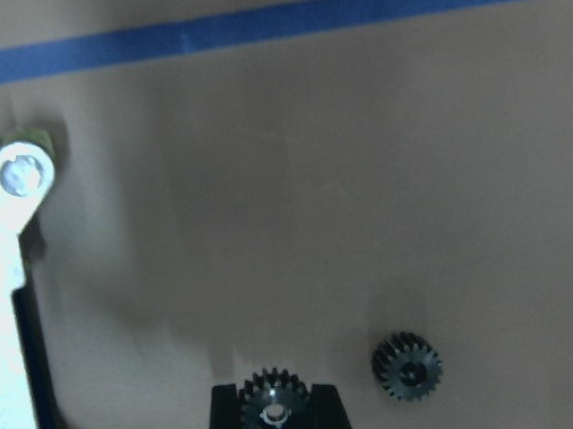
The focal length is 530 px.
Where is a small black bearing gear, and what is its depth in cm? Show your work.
Pixel: (407, 366)
Opposite edges: (384, 342), (430, 392)
Size in the image = √((430 - 384)² + (392 - 342)²) = 68 px
Actual size ≈ 2.6 cm
Distance from the camera = focal length · actual size / size in the image = 530 · 2.6 / 68 = 20.3 cm
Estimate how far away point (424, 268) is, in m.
0.19
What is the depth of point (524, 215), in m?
0.18
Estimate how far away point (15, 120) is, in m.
0.17
